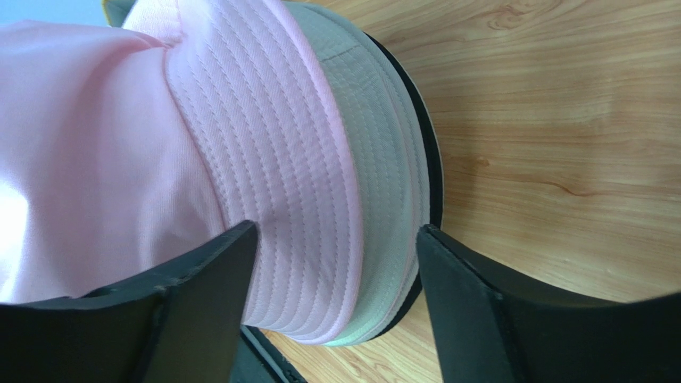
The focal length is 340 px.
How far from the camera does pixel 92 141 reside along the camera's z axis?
143 mm

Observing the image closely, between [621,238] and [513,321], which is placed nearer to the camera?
[513,321]

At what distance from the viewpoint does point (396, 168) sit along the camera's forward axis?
6.98 inches

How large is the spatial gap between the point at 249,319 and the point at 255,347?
37.1 centimetres

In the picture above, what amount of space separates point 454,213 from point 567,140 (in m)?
0.086

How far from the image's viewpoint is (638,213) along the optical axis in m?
0.170

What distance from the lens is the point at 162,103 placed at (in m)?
0.148

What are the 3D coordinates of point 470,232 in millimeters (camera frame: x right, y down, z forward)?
(95, 30, 242)

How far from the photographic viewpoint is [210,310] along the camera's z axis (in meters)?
0.100

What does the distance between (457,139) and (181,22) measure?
0.635ft

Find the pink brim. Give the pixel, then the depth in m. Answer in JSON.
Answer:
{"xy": [296, 184], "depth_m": 0.152}

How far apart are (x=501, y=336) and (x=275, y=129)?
0.114 m

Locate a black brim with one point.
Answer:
(434,159)

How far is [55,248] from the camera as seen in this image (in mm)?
131

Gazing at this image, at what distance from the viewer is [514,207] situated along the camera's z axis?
0.717 feet

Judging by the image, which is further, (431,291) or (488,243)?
(488,243)

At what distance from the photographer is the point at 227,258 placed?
114 mm

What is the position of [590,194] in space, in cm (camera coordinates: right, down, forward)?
(14.0, 0.3, 18.6)
